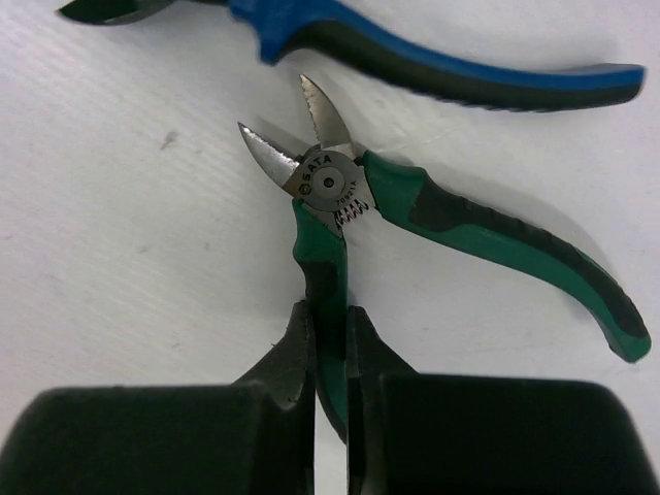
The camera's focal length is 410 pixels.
1. Which has more distance from the camera: point [546, 320] or point [69, 51]?
Point [546, 320]
2. Looking at this photo, what's the depth of point [409, 276]?
About 14.6 cm
3. Say whether point [569, 446] sits closer to the lens than point [451, 77] does.
Yes
4. Point [603, 191]: less than 7 cm from camera?
No
5. Say whether point [534, 152] is located less than 9.8 cm from the camera that shot this.
No
